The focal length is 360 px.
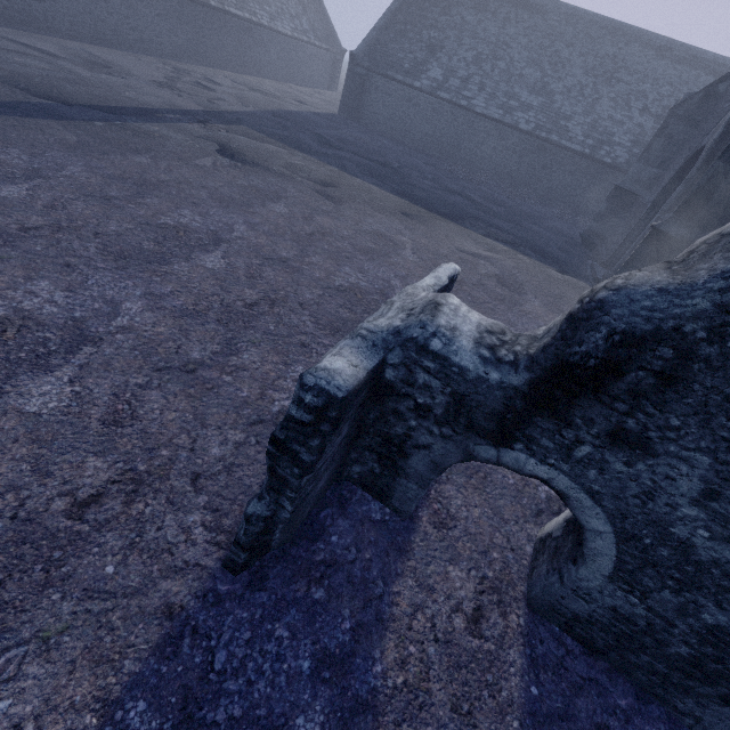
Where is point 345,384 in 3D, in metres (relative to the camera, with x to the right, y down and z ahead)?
(-0.13, 0.13, 2.32)

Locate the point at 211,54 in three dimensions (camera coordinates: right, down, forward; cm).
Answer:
(-956, -1936, 2273)

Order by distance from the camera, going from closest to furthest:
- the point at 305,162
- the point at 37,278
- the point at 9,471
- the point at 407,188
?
the point at 9,471
the point at 37,278
the point at 305,162
the point at 407,188

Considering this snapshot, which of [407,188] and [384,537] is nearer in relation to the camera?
[384,537]

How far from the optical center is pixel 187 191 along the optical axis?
790cm

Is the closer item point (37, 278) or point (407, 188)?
point (37, 278)

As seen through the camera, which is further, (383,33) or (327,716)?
(383,33)

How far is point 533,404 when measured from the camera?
2.44 m

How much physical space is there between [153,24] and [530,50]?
20923 mm

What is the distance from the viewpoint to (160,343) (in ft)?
14.4

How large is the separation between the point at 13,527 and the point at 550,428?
3.87m

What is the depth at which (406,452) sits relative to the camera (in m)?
3.21

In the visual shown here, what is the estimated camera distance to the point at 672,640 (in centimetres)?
270

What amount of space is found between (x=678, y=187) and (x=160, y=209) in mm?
13205

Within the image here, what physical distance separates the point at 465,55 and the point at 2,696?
96.1ft

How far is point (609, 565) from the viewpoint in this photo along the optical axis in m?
2.70

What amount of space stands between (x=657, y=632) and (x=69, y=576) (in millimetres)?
4279

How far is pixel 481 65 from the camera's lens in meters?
21.4

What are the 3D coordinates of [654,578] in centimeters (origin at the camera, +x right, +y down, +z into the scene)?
(204, 151, 257)

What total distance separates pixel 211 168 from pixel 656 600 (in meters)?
11.3

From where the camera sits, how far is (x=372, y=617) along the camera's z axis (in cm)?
288

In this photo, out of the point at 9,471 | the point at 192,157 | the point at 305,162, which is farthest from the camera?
the point at 305,162

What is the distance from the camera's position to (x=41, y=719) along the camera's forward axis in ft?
6.68
